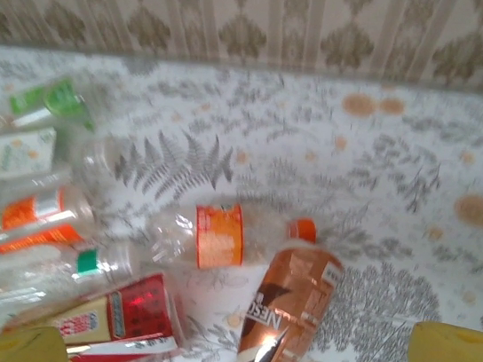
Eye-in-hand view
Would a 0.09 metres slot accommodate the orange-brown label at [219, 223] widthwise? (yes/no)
Yes.

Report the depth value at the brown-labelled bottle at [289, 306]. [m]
Approximately 0.263 metres.

